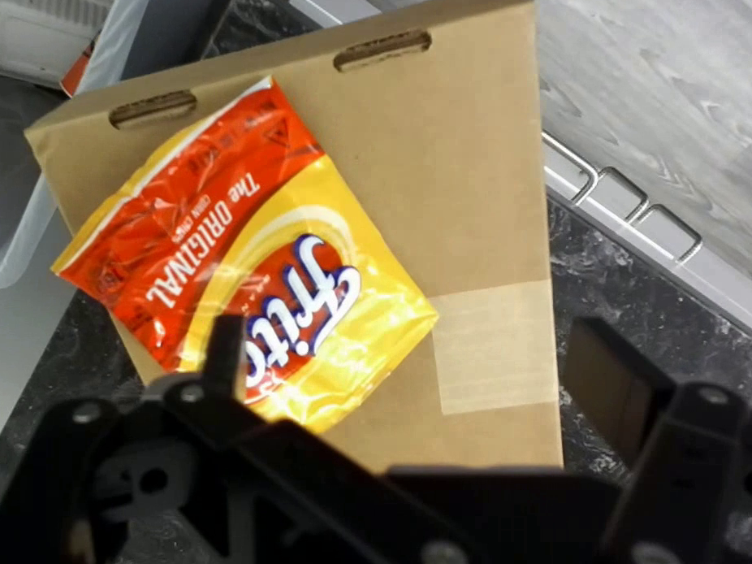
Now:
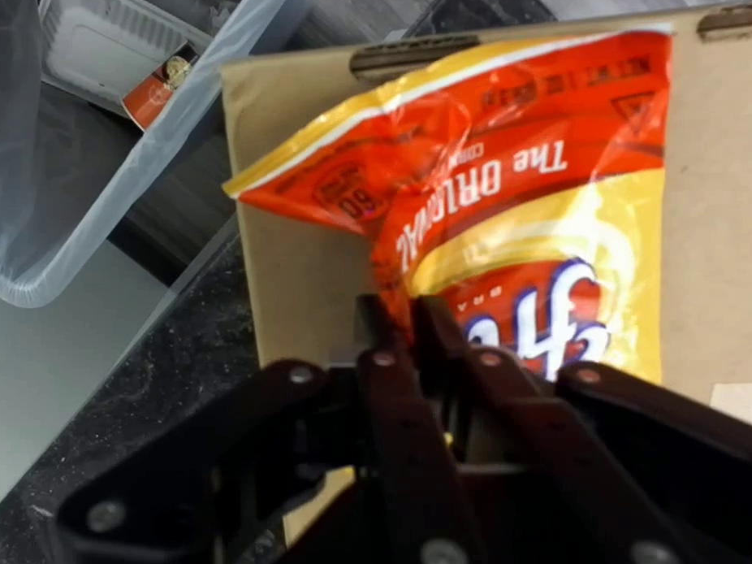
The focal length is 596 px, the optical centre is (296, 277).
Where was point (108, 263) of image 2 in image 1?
hidden
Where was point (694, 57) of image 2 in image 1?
[338, 83]
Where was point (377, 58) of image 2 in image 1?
[129, 112]
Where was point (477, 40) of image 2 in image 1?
[189, 92]
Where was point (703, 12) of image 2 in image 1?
[335, 52]
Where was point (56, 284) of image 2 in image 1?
[17, 266]
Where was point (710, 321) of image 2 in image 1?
[410, 255]
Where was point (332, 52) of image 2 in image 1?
[95, 113]
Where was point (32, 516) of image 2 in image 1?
[16, 451]
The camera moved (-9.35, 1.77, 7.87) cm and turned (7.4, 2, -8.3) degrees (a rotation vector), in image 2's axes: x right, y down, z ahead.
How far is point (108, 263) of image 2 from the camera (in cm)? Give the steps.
Match in image 1: hidden, so can't triangulate
Depth ≈ 106.5 cm
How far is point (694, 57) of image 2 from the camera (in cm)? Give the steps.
Match in image 1: (338, 83)
Lens distortion: small
Corrected for the turn = (338, 83) rotated by (-7.4, -2, 8.3) degrees = (337, 171)
Shift in x = 337 − 694 = -357 px
Pixels from centre = 337 − 296 = 41 px
Depth = (focal length × move right − pixels from centre × move ahead) ÷ shift = (596 × (-9.35) − 41 × 7.87) ÷ (-357) = (-5572.6 − 322.67) ÷ (-357) = -5895.27 ÷ (-357) = 16.5 cm
